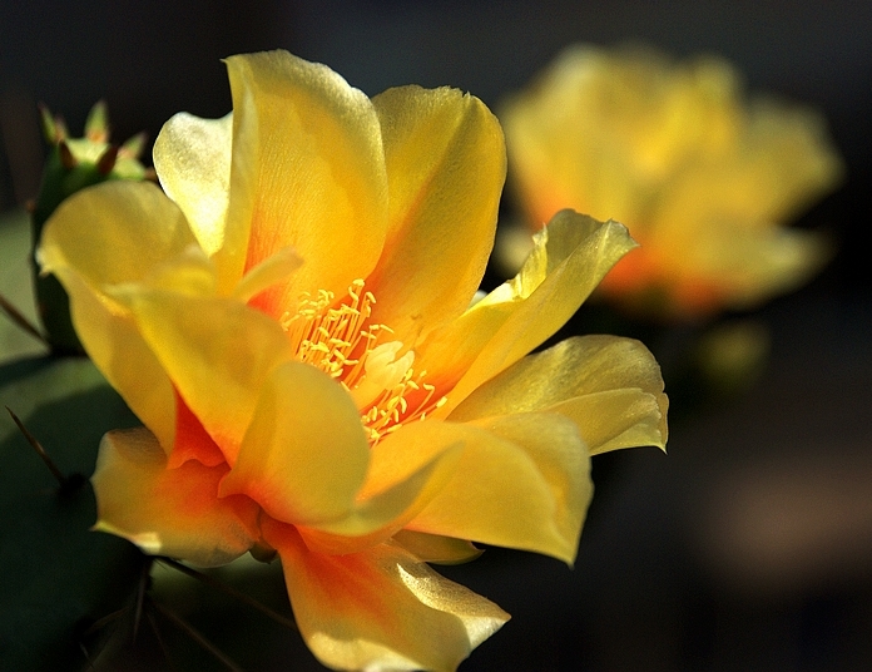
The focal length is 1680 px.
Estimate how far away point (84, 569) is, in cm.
20.1
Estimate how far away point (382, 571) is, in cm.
19.7
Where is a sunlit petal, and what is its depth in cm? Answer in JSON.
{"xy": [303, 174], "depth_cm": 20.9}
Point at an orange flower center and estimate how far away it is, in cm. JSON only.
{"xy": [361, 359], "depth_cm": 22.6}
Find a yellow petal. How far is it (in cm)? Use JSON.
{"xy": [107, 260], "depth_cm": 18.6}
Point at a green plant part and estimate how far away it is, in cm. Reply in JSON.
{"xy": [62, 186], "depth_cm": 22.6}
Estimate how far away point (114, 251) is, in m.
0.19
